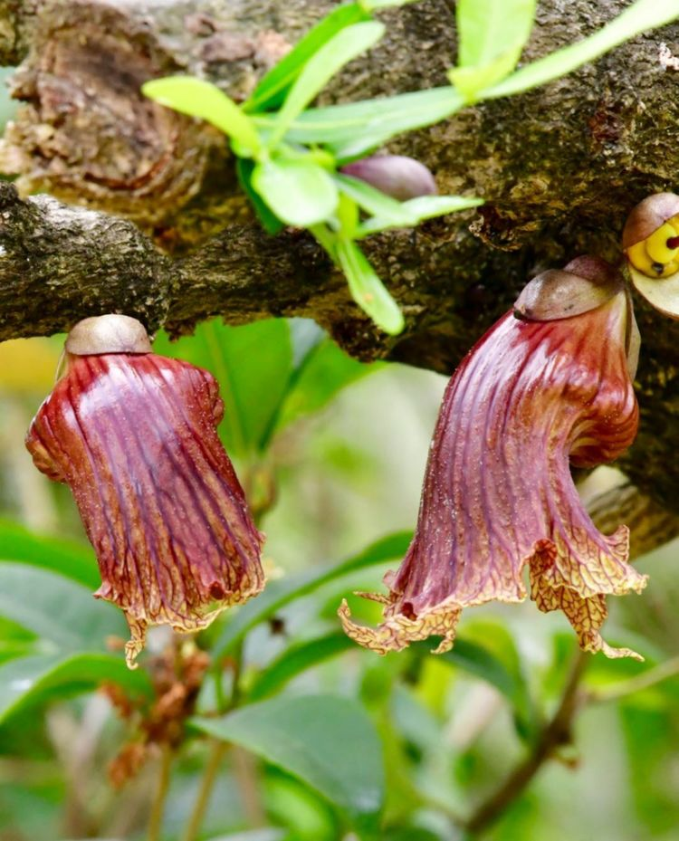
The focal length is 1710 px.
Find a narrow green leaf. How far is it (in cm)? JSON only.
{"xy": [369, 119], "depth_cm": 24.8}
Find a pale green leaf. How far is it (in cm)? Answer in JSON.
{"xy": [420, 211], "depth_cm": 24.9}
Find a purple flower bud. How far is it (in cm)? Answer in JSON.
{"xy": [394, 176], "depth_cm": 28.4}
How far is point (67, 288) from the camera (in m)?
0.31
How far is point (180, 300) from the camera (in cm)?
33.3
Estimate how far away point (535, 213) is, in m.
0.32
